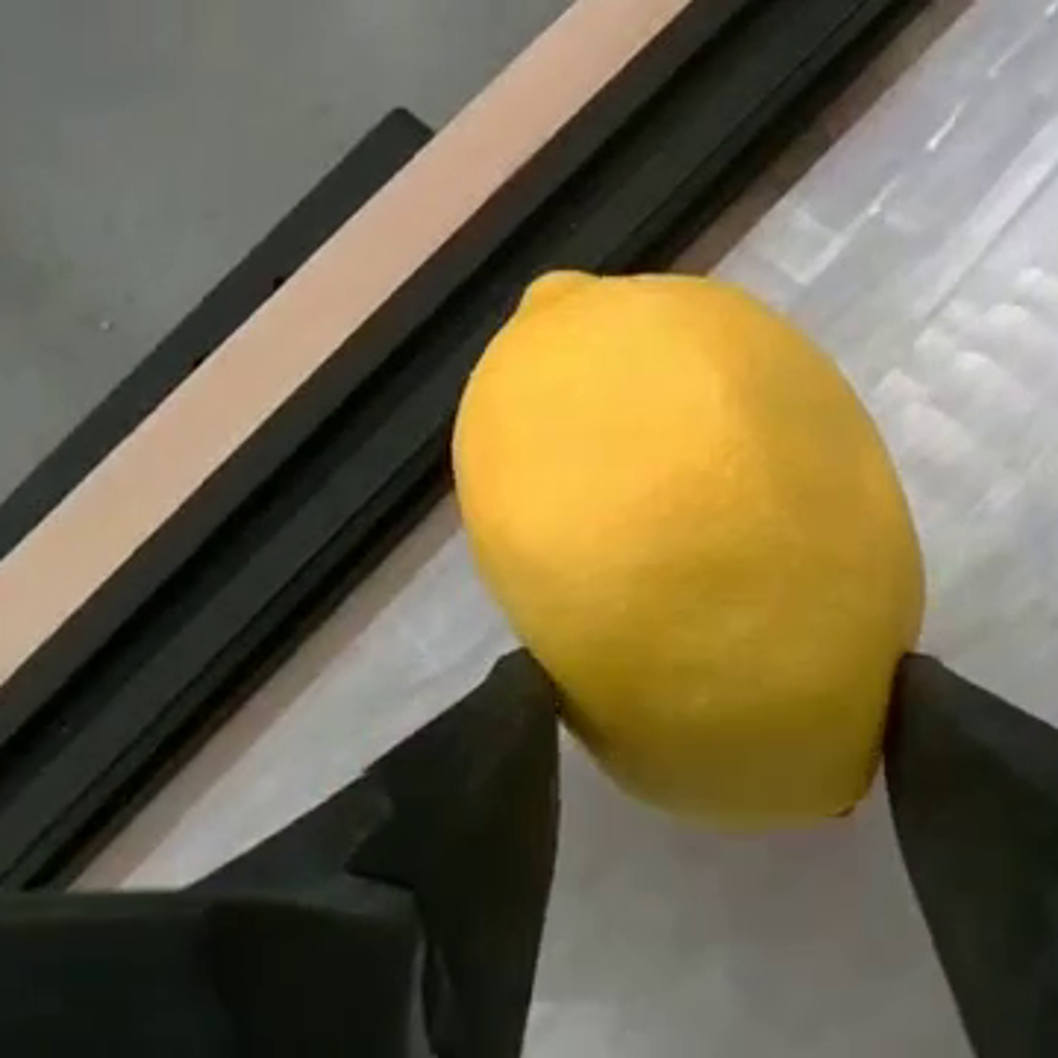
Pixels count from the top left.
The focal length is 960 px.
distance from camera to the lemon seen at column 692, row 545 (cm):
9.2
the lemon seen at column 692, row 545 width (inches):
1.8
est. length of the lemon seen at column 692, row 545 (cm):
6.8
